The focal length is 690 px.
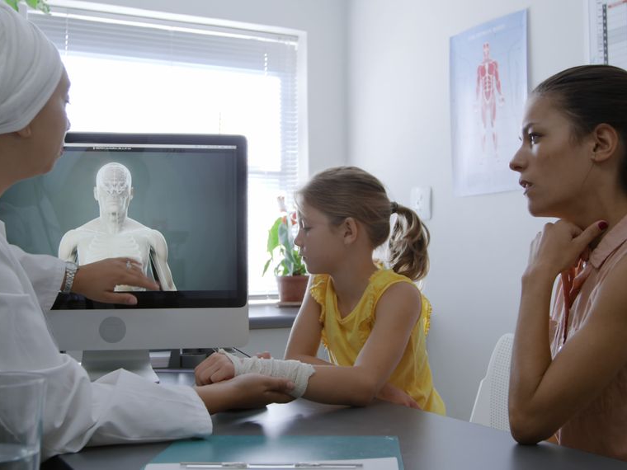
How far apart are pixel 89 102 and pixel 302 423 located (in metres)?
2.40

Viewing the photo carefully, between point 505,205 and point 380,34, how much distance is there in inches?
45.1

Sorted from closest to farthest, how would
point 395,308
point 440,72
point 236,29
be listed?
point 395,308
point 440,72
point 236,29

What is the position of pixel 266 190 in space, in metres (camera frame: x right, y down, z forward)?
(-0.23, -0.21, 3.31)

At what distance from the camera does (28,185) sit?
4.74ft

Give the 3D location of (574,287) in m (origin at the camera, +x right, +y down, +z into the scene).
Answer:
(0.44, 0.09, 1.15)

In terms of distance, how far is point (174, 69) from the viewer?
3.15m

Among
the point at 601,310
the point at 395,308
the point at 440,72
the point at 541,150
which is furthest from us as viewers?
the point at 440,72

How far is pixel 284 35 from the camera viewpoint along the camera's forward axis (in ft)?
10.9

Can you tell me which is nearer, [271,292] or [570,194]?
[570,194]

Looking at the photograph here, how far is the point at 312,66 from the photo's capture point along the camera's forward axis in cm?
331

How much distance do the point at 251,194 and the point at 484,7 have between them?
1.36 meters

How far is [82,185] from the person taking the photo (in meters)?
1.46

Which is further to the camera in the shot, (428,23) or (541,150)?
(428,23)

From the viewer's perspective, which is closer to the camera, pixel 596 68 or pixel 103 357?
pixel 596 68

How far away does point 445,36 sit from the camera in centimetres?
270

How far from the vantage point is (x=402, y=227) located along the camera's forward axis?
1.82 meters

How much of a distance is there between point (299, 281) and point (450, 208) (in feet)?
2.24

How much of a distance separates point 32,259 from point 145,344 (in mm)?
282

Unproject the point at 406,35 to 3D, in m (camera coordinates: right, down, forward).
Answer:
(0.40, -0.85, 2.94)

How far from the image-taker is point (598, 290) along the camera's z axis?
0.99 m

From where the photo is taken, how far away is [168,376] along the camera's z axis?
4.80 ft

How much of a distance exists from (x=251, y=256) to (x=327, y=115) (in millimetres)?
782
